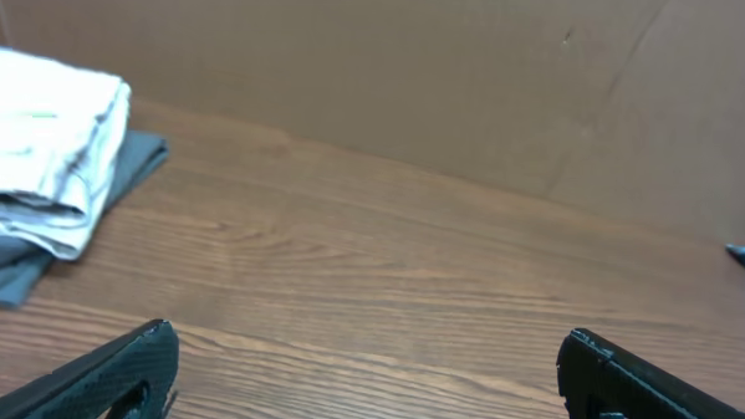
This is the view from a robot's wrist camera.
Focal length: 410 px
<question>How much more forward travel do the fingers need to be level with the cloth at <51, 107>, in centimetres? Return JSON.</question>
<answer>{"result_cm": 26.5}</answer>
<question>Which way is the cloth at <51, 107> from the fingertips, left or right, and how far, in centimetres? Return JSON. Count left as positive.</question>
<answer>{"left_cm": 26.9}</answer>
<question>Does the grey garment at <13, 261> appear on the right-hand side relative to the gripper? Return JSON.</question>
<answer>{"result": false}</answer>
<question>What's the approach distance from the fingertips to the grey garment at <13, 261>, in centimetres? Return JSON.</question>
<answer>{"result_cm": 14.5}</answer>
